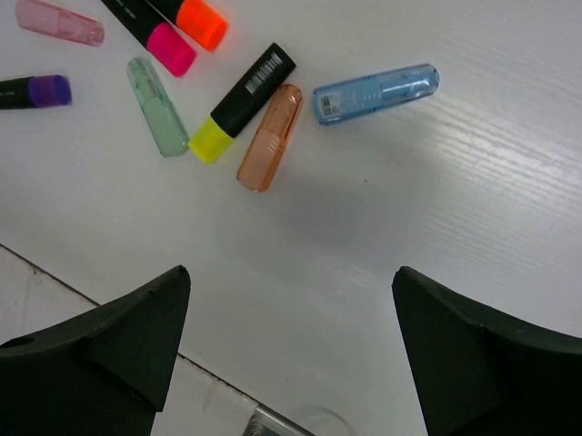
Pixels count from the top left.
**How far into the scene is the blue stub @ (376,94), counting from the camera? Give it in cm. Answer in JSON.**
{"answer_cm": 24.0}

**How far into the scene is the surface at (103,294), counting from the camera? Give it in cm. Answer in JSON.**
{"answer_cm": 37.3}

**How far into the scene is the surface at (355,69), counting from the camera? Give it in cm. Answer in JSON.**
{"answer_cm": 25.1}

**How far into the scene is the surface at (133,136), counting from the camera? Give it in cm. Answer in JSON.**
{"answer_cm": 31.7}

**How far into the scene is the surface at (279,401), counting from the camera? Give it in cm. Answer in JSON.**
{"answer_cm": 33.8}

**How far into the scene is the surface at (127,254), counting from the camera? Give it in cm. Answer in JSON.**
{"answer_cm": 35.0}

